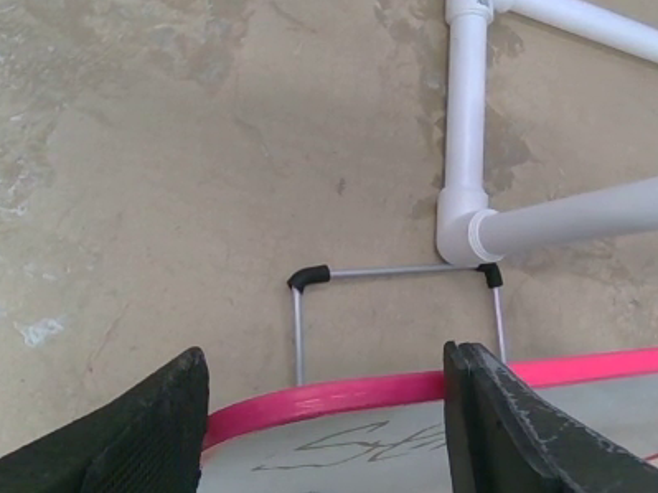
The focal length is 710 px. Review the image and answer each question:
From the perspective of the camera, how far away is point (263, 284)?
426 millimetres

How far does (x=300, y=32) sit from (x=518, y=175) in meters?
0.187

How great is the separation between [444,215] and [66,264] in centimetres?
23.0

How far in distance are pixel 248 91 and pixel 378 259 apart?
0.133 metres

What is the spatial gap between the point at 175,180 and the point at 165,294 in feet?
0.214

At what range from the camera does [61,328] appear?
379 millimetres

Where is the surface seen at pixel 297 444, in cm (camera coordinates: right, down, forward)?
(-0.7, 4.6, 16.7)

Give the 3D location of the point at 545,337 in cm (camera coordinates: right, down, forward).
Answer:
(15.7, 6.6, 50.5)

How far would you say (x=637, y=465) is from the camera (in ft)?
0.277

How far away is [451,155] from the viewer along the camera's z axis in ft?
1.540

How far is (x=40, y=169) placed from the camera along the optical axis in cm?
38.4

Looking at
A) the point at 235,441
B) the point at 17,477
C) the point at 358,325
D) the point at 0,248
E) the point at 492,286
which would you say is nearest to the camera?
the point at 17,477

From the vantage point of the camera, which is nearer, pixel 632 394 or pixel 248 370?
pixel 632 394

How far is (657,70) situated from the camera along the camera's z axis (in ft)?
1.919

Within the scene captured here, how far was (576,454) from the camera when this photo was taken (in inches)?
3.46

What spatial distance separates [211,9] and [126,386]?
0.743 ft

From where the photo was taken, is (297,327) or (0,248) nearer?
(0,248)

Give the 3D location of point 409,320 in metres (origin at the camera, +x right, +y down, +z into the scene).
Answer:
(0.054, 0.048, 0.462)

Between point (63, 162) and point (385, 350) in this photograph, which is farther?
point (385, 350)

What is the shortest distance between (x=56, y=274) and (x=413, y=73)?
26.3 cm

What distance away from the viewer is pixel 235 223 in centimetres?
42.3

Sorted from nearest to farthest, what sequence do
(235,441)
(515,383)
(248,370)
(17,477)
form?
(17,477)
(515,383)
(235,441)
(248,370)

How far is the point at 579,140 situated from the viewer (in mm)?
540
